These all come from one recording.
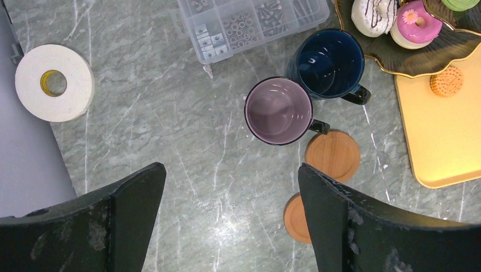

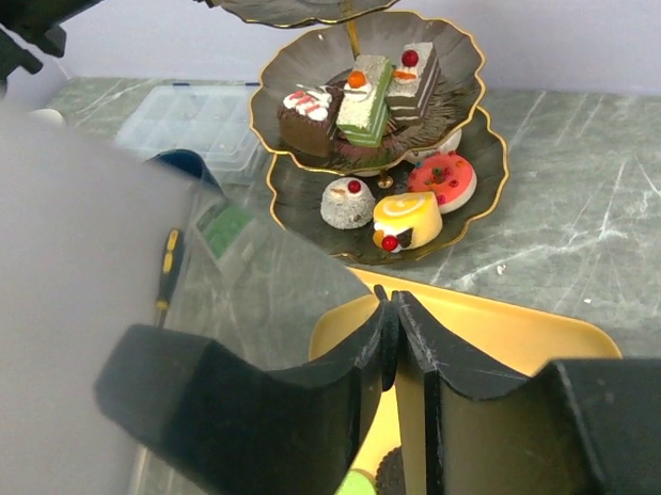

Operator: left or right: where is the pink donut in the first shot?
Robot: Right
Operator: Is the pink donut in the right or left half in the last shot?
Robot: Right
